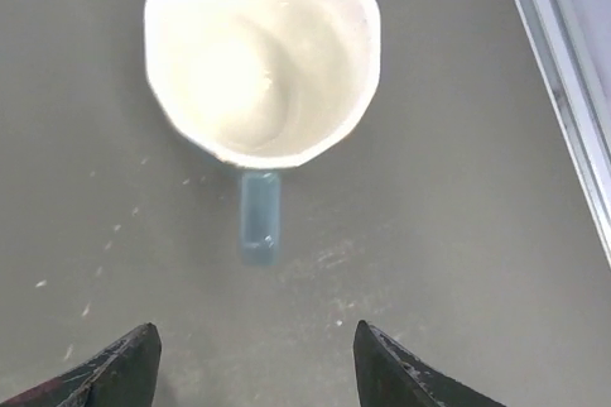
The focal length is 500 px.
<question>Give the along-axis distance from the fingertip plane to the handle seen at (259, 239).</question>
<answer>4.9 cm</answer>
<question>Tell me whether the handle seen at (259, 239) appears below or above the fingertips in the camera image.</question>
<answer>above</answer>
